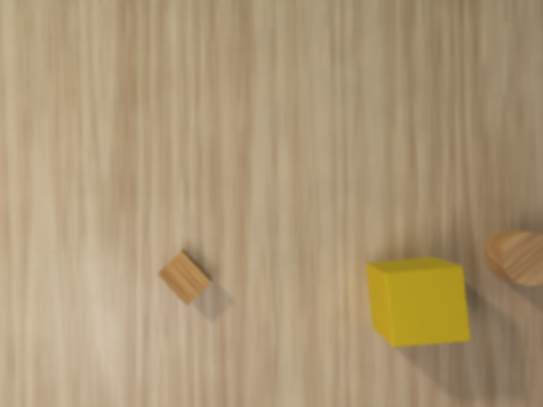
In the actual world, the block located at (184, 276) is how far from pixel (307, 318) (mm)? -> 106mm
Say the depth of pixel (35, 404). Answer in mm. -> 410mm
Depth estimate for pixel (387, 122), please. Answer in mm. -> 431mm
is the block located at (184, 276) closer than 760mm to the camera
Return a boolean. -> true
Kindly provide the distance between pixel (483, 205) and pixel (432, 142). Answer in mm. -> 62mm
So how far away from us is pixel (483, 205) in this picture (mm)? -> 438mm
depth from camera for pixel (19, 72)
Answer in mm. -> 403mm
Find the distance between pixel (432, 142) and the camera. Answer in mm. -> 434mm
